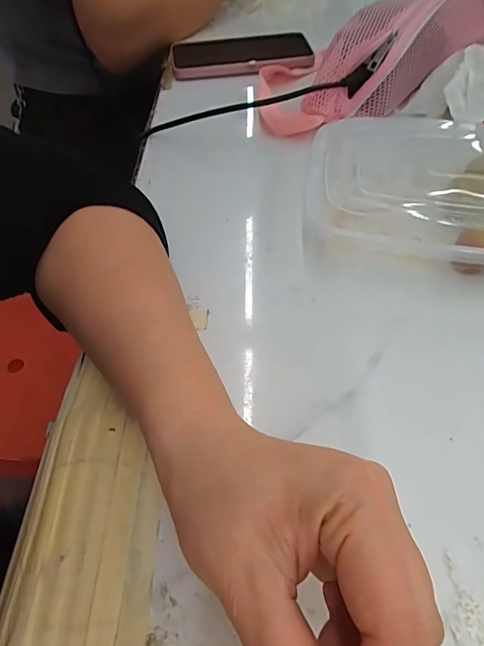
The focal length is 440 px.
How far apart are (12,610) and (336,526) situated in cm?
16.2

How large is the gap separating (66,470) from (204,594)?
96mm

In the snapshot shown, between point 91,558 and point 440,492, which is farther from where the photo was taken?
point 440,492

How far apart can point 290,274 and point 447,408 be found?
0.14m

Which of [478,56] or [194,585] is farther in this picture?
[478,56]

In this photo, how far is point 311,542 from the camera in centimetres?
14.1

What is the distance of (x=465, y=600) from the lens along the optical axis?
7.81 inches

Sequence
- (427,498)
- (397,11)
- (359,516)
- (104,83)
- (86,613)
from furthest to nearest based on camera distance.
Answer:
(104,83), (397,11), (427,498), (86,613), (359,516)

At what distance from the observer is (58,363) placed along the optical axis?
24.86 inches

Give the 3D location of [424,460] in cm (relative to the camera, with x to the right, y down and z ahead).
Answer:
(10.0, 7.5, 23.8)

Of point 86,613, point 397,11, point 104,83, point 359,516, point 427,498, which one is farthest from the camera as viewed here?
point 104,83

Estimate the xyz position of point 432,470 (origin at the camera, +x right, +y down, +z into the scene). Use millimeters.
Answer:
(103, 79, 235)

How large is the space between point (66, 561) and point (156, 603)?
1.83 inches

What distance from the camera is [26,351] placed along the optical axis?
62.9 cm

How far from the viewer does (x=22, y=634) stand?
0.19 meters

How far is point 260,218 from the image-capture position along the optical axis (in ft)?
1.16

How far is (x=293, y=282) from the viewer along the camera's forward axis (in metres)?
0.31

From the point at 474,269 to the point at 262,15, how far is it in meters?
0.50

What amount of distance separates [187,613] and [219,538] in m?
0.08

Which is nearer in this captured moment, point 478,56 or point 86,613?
point 86,613

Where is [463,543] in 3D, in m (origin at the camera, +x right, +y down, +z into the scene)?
(0.108, 0.108, 0.213)

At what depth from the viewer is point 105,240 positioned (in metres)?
0.26

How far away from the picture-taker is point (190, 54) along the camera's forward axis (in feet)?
1.63
